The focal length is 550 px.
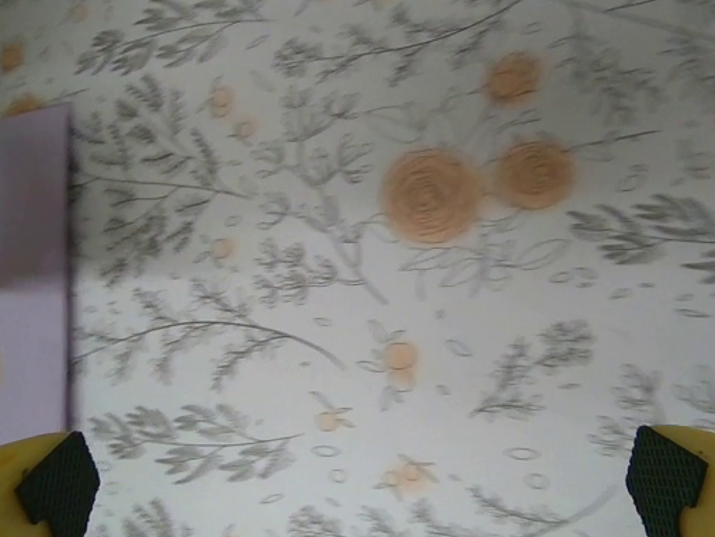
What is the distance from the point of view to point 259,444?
0.799ft

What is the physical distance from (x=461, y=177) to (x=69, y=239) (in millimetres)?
197

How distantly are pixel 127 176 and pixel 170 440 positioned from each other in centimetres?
12.8

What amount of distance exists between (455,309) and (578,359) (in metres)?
0.05

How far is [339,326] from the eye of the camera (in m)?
0.23

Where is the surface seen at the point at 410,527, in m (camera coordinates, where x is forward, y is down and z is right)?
(0.223, 0.104, 0.021)

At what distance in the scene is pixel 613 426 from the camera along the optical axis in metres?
0.20

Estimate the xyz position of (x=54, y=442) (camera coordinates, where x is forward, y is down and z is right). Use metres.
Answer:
(0.084, 0.027, -0.046)

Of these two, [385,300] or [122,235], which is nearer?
[385,300]

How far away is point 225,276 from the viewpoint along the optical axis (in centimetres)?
24.9

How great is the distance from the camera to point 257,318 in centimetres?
24.4

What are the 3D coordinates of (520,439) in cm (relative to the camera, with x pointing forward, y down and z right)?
(21.1, 6.5, 6.2)

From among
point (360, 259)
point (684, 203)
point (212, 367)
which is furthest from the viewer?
point (212, 367)

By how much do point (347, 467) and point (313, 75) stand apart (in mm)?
167

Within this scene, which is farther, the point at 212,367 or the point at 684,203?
the point at 212,367

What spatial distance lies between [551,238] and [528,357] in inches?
1.81

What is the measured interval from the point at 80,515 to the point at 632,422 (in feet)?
0.59

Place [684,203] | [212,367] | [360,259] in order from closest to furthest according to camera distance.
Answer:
[684,203]
[360,259]
[212,367]

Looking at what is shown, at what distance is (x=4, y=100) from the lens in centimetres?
28.9

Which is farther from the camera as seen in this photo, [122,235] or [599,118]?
[122,235]

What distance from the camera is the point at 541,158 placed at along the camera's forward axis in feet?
0.68

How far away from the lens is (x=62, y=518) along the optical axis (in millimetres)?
86

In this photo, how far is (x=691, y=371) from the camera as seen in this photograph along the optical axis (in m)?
0.19
